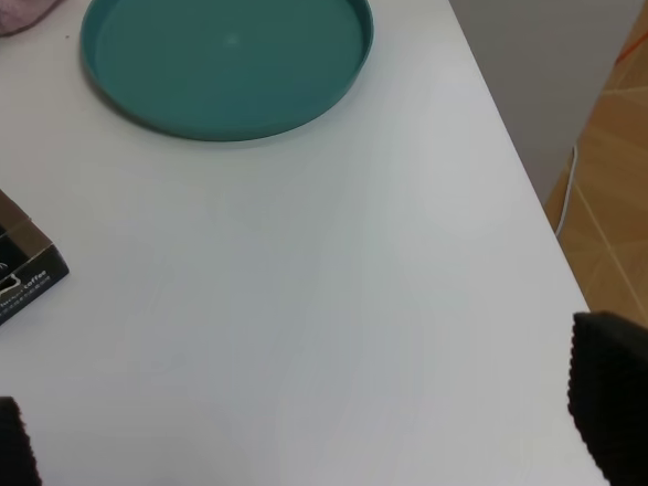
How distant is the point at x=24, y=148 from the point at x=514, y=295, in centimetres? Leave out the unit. 30.1
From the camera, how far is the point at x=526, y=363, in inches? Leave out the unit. 13.3
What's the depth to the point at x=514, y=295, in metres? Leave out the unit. 0.360
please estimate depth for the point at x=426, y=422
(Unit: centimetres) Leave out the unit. 31.8
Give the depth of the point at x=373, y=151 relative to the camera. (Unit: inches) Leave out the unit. 16.4
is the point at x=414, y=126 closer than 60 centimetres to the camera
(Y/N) Y.
